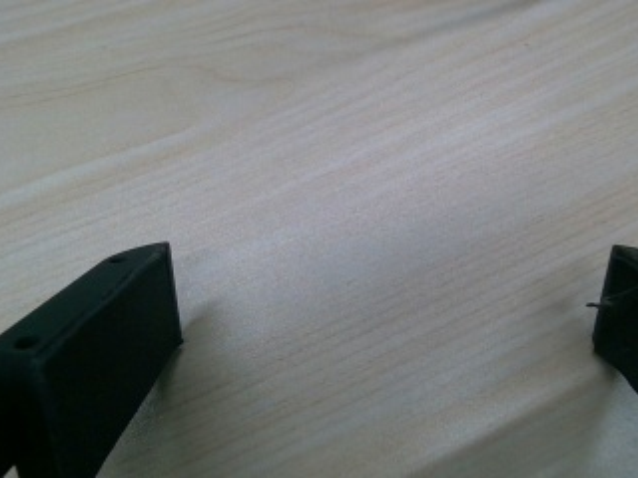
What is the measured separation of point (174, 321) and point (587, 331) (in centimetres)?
9.3

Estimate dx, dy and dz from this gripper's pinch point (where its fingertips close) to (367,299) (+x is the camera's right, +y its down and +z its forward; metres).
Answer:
(-0.005, 0.007, -0.008)

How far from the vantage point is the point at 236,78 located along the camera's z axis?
0.137 meters

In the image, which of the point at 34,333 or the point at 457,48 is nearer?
the point at 34,333

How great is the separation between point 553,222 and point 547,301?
22 mm

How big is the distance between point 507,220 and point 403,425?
0.189 feet

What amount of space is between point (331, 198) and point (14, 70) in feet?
0.373

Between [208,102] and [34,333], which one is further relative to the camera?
[208,102]

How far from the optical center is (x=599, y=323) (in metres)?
0.091

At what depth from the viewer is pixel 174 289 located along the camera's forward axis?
3.45 inches

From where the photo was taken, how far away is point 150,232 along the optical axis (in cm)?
11.6

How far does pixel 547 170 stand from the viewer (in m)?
0.115

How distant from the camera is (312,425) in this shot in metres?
0.094

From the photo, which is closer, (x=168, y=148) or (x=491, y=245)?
(x=491, y=245)

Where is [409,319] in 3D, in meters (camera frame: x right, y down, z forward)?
(0.022, 0.019, 0.101)

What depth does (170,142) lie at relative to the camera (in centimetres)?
12.8

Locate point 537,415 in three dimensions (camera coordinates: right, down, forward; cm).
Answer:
(4.7, 3.8, 9.1)

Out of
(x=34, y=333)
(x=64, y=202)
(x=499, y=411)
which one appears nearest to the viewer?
(x=34, y=333)

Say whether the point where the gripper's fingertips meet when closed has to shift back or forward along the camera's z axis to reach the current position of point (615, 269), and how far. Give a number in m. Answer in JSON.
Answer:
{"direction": "back", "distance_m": 0.036}

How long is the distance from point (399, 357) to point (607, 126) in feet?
0.298

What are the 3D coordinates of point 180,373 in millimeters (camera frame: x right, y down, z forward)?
(-31, 31, 101)

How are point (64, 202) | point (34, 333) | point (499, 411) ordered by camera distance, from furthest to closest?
point (64, 202) > point (499, 411) > point (34, 333)

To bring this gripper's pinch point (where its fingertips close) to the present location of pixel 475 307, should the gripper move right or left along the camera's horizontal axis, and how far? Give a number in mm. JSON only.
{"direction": "right", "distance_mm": 20}

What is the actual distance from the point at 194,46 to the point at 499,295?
0.122m

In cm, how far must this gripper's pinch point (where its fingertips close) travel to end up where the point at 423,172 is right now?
2.9

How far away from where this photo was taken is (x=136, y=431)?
0.316ft

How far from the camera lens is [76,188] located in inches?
4.88
